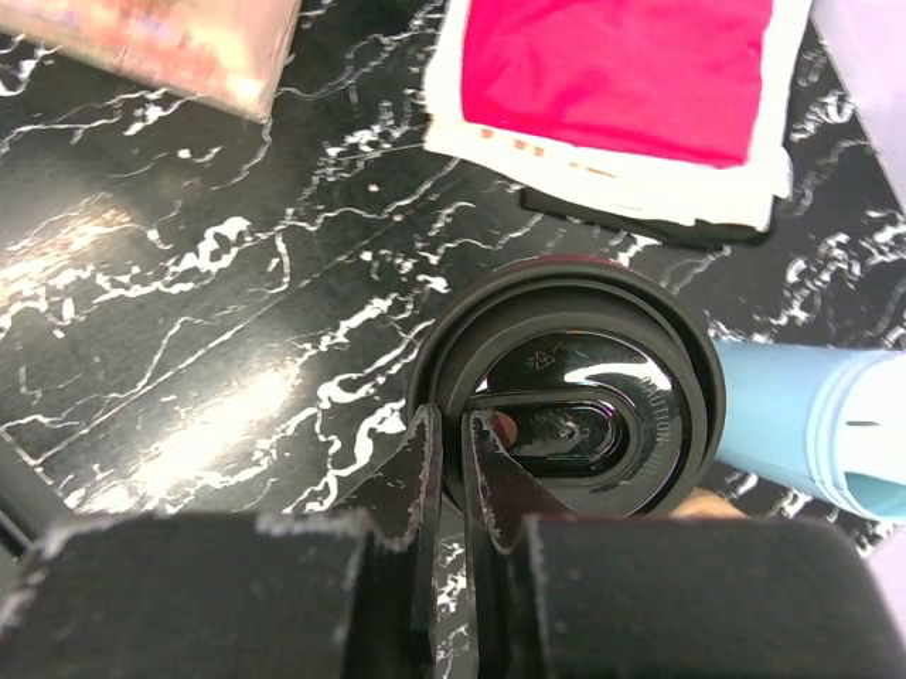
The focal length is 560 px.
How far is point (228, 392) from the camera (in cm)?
38.2
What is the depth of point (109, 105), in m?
0.35
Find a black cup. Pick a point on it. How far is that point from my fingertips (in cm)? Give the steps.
Where the fingertips would meet: pixel (451, 417), depth ≈ 14.9 cm
Black cup: pixel (599, 381), depth ≈ 14.2 cm
Forward = object depth - fingertip depth = 14.2 - 14.9 = -0.7 cm
Right of the fingertips ≈ 3.8 cm
Down from the fingertips ≈ -1.0 cm
Straight-line distance = sqrt(forward^2 + right^2 + down^2) = sqrt((-0.7)^2 + 3.8^2 + (-1.0)^2) = 4.0 cm
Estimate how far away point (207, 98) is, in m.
0.37
